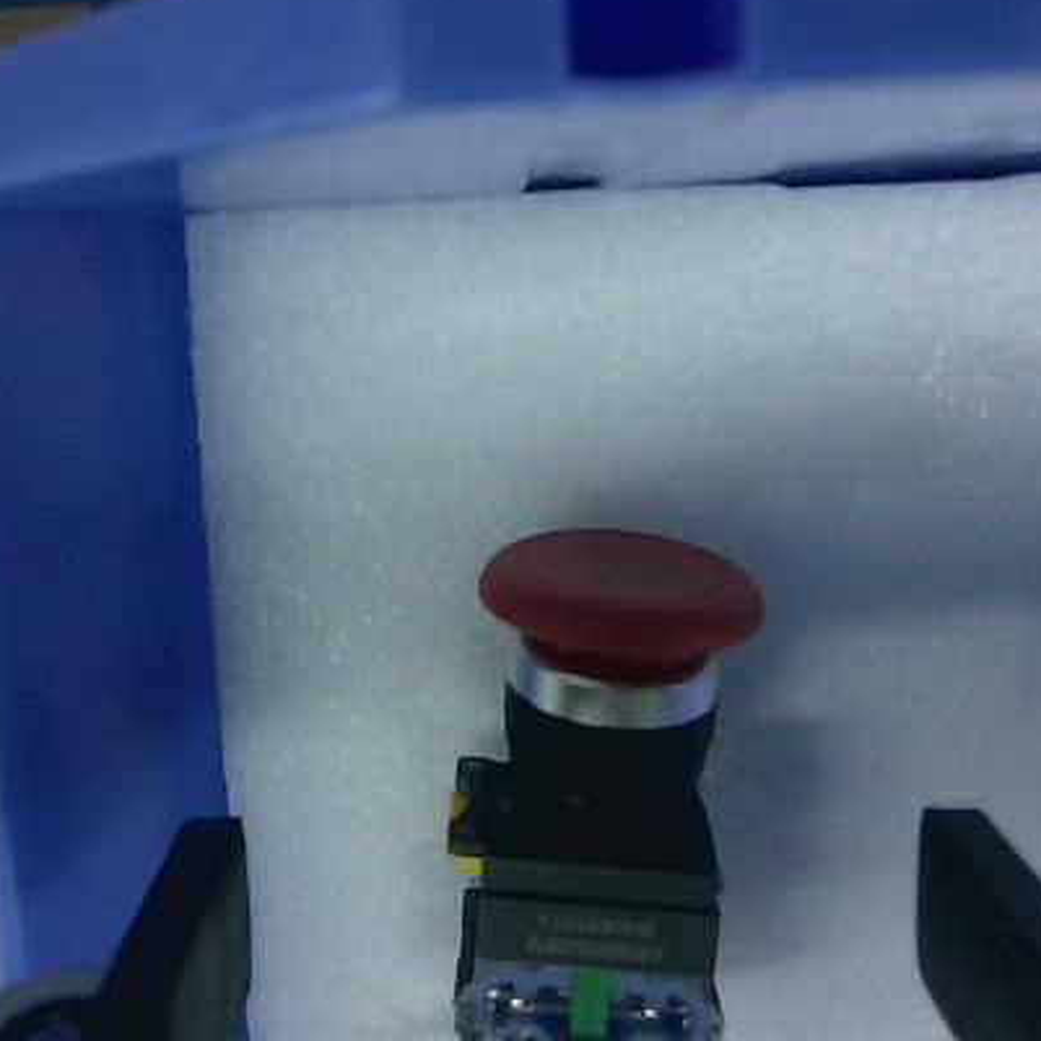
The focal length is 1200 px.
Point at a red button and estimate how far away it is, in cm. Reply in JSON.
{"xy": [611, 606], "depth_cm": 15.8}
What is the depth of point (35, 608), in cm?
15.8
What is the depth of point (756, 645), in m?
0.19
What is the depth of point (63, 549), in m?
0.16
